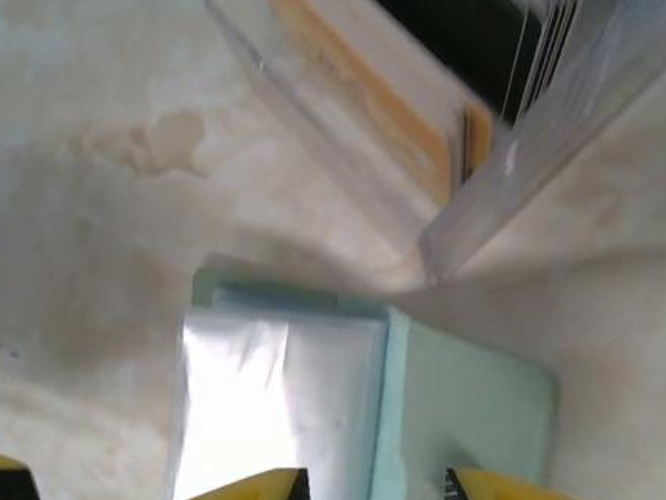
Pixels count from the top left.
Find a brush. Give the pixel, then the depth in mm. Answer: I can't find the brush in this picture.
